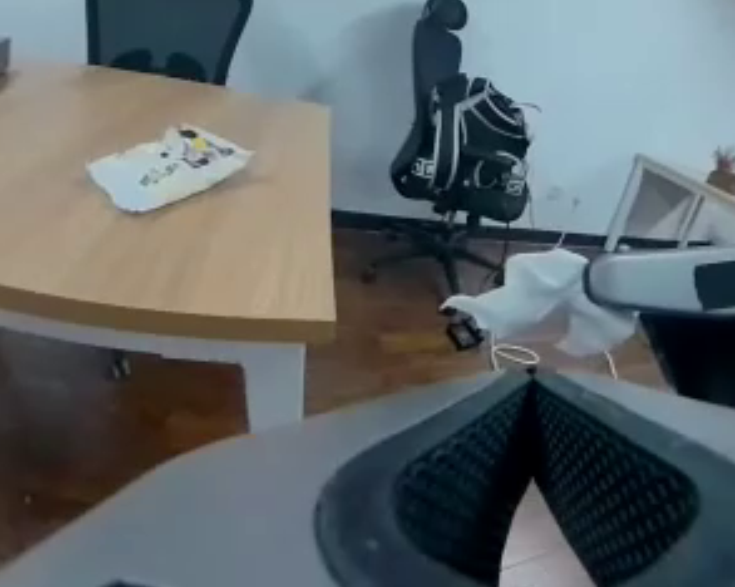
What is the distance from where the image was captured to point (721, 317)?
0.374 ft

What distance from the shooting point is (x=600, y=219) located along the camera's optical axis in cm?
224.4

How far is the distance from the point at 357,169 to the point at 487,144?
0.762 m

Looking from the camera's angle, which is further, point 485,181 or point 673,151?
point 673,151

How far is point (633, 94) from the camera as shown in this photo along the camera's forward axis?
1694 mm

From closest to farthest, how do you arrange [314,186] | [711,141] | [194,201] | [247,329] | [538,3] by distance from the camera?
1. [247,329]
2. [194,201]
3. [314,186]
4. [538,3]
5. [711,141]

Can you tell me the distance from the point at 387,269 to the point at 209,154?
136.3cm

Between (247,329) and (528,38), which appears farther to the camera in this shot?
(528,38)

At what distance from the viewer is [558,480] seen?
95 mm

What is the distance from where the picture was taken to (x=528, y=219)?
7.112ft

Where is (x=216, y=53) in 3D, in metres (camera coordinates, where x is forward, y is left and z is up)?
(1.159, 0.558, 0.743)

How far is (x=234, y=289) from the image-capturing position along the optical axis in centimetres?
32.9

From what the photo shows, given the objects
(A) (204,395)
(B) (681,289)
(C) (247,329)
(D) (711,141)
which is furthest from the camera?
(D) (711,141)

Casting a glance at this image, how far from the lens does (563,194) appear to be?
2088 mm

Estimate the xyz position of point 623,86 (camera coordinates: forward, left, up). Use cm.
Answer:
(166.1, -146.8, 121.5)

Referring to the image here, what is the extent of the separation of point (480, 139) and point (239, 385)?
3.776 feet

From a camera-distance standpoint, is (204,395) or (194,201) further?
(204,395)

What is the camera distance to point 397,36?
1.510 m

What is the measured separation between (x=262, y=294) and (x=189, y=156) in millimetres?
211

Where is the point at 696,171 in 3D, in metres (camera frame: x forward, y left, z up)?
(1.873, -2.253, 0.765)

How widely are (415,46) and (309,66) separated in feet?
1.950

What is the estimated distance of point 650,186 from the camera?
211.9cm

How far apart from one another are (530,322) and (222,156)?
0.414 m
